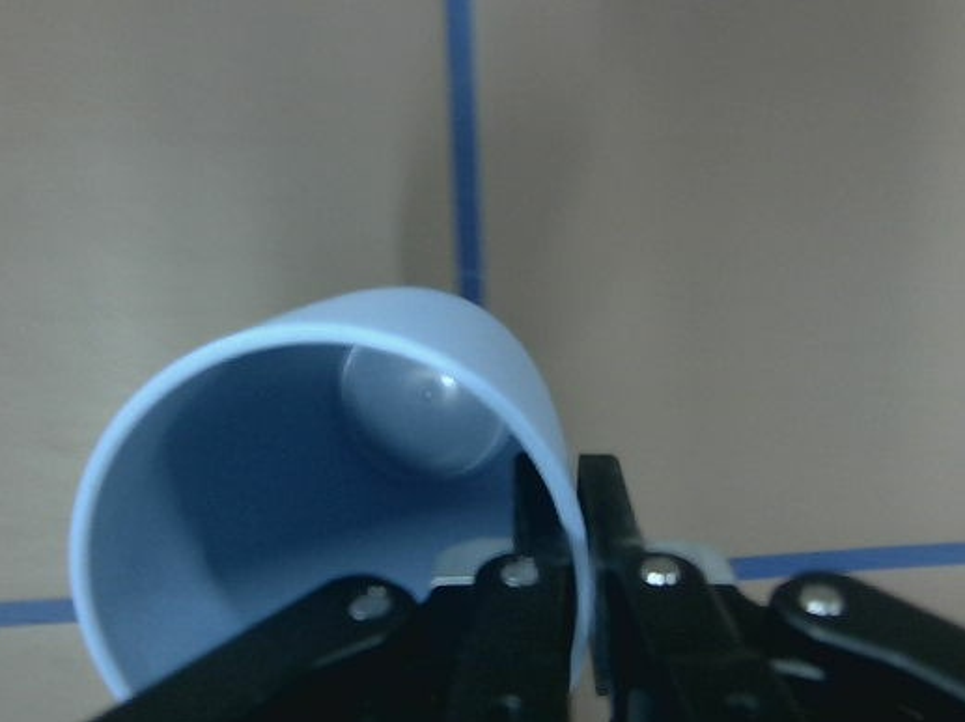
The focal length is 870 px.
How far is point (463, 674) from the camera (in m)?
0.088
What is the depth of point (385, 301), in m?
0.197
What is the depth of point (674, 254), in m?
0.333
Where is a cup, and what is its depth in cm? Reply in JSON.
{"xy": [295, 485], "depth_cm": 20.9}
